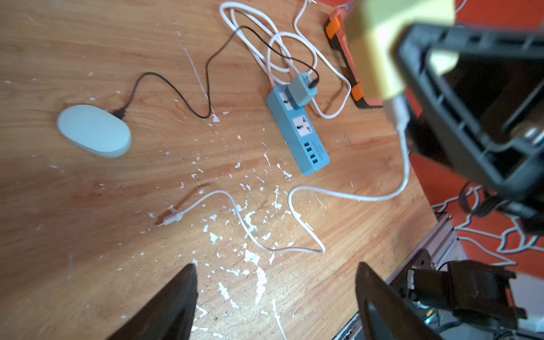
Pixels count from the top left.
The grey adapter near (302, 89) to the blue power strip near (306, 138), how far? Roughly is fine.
Just about 8 cm.
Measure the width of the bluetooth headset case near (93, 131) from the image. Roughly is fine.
My estimate is 4 cm.
